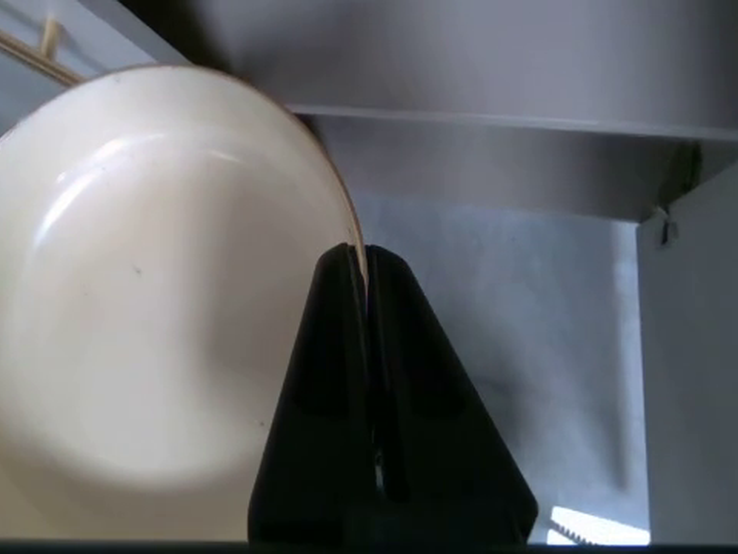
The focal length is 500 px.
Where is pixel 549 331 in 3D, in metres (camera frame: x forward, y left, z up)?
(0.764, -0.261, -0.079)

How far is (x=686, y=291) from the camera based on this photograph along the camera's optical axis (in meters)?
0.465

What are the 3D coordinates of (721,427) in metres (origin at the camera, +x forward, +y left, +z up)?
(0.387, -0.252, -0.108)

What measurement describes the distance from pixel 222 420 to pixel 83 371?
5.2 cm

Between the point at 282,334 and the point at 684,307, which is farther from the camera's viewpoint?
the point at 684,307

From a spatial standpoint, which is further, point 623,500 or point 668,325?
point 623,500

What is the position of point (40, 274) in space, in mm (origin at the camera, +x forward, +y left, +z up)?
(168, 116, 1)

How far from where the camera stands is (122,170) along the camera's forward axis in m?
0.170

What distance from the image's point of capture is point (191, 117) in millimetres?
161

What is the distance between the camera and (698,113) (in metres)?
0.370

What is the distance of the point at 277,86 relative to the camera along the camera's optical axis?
0.467 m

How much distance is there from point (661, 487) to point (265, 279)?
0.534 meters

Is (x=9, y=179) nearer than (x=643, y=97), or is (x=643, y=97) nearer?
(x=9, y=179)

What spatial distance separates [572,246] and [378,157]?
30.8 centimetres

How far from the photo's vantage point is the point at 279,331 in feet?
0.518

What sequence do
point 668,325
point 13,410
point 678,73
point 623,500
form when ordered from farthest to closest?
point 623,500 > point 668,325 > point 678,73 > point 13,410

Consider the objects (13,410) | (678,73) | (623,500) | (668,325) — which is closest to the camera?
(13,410)

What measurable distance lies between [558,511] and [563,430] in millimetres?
124

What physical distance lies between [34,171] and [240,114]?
7.6cm

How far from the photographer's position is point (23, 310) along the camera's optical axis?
6.50 inches

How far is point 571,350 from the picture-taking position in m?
0.757

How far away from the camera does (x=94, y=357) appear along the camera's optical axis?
0.546ft

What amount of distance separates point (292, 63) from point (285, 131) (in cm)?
35.4
